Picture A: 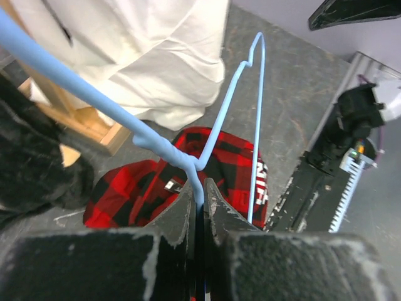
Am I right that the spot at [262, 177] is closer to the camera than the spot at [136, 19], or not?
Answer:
no
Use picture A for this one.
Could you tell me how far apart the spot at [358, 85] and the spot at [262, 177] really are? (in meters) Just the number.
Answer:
0.441
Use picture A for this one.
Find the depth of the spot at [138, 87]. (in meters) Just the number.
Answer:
0.430
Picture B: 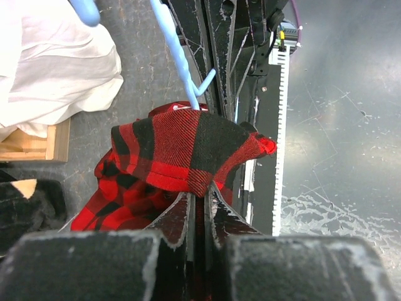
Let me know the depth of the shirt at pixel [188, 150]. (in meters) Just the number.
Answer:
0.116
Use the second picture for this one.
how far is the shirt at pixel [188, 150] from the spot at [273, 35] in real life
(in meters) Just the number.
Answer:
0.537
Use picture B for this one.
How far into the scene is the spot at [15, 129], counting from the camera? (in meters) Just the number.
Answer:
0.509
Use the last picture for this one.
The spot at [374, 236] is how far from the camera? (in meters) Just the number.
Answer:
0.493
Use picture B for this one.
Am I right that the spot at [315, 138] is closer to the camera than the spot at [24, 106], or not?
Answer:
no
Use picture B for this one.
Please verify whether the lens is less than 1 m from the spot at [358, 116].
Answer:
yes
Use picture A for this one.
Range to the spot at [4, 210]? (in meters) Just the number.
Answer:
0.380
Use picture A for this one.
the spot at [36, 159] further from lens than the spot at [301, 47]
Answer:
no
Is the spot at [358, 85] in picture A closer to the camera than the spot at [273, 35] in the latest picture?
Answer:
no
